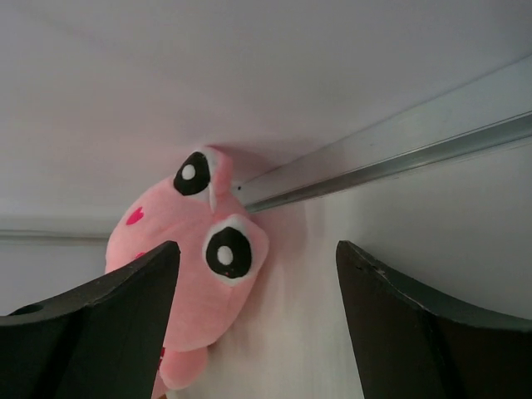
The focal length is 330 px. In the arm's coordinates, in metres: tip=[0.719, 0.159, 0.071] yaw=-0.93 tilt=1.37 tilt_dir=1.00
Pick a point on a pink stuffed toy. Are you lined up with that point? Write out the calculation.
Pink stuffed toy: at (191, 209)
Where the gripper would land, going straight down: (319, 251)
Error right in the image ≈ -0.047 m
Error up in the image ≈ 0.025 m
Image right, in the arm's axes = (cos(yaw), sin(yaw)) = (cos(-0.93), sin(-0.93)) = (0.598, -0.802)
Image up, in the arm's axes = (-sin(yaw), cos(yaw)) = (0.802, 0.598)
Move = error right × image right + error up × image up = -0.047 × (0.598, -0.802) + 0.025 × (0.802, 0.598) = (-0.008, 0.053) m
Goal = tip + move = (0.719, 0.159) + (-0.008, 0.053) = (0.711, 0.212) m
Distance to move = √((-0.008)² + 0.053²) = 0.054 m
Lined up (within 0.02 m)? 0.054 ≥ 0.02, so no
